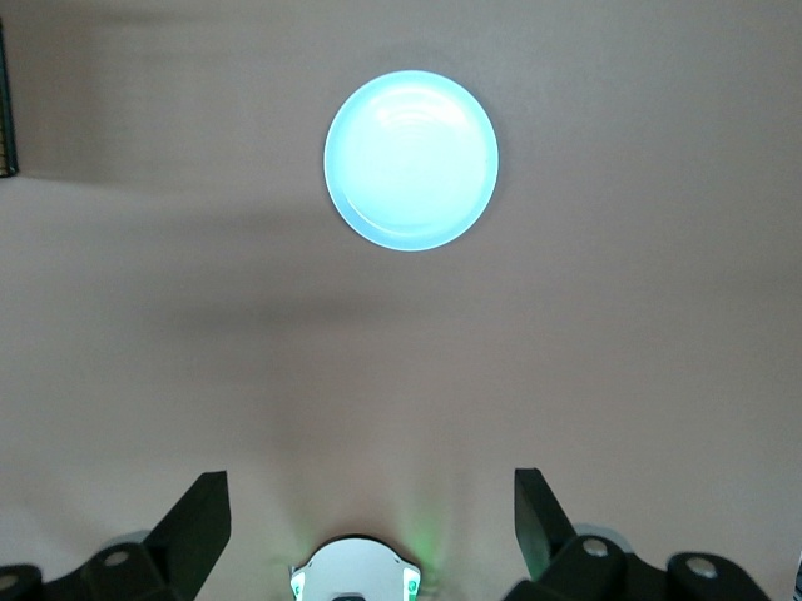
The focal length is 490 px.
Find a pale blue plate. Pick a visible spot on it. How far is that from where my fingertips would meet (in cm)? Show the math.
Where the fingertips would meet: at (372, 478), depth ≈ 16.4 cm
Pale blue plate: at (410, 155), depth ≈ 52.1 cm
Forward = object depth - fingertip depth = 52.1 - 16.4 = 35.7 cm
Right of the fingertips ≈ 1.8 cm
Down from the fingertips ≈ -21.8 cm
Distance = √(forward² + right² + down²) = √(35.7² + 1.8² + (-21.8)²) = 41.9 cm
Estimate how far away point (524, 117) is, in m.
0.510
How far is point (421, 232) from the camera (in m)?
0.544
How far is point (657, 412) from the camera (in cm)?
63.0
